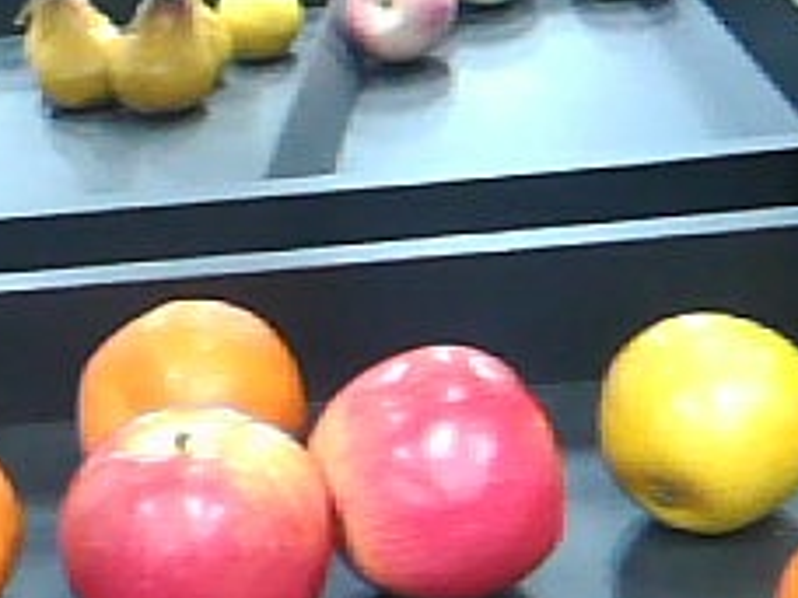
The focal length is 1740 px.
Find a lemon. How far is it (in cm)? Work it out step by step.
Position in the image: (712, 400)
Endpoints: (633, 496), (789, 340)
Apparent span = √((789 - 633)² + (496 - 340)²) = 221 px
Real span ≈ 8.0 cm
Depth = focal length × real span / apparent span = 1740 × 8.0 / 221 = 63.0 cm
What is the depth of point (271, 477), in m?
0.589
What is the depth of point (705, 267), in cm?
78.1
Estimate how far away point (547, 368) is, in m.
0.805
